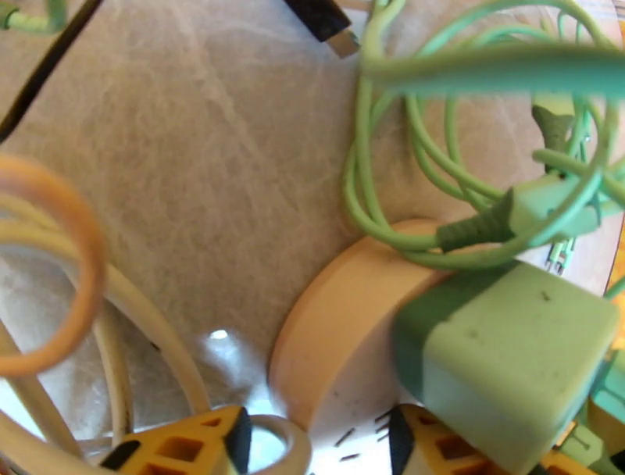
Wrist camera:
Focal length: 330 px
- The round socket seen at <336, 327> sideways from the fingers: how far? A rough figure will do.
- right by 3 mm
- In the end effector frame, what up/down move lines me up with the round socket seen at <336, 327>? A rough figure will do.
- up by 31 mm
